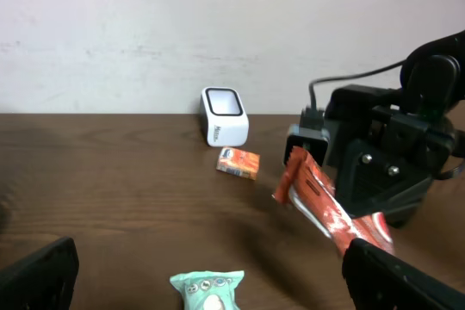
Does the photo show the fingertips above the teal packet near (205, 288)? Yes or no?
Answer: yes
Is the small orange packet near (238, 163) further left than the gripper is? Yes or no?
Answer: no
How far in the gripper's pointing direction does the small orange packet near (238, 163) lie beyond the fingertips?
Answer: 38.5 cm
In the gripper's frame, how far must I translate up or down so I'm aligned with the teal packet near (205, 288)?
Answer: down: 19.1 cm
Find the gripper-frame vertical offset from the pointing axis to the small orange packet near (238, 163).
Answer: down: 16.7 cm
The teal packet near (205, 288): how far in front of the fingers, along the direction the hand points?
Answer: 13.8 cm
